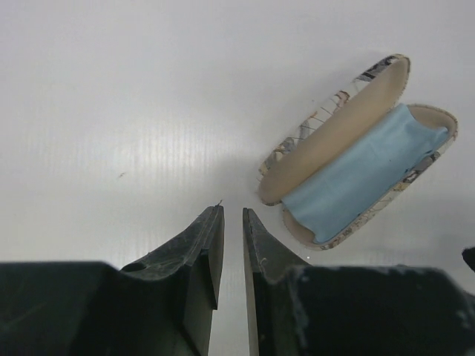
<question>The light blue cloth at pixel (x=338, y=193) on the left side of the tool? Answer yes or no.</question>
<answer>No.</answer>
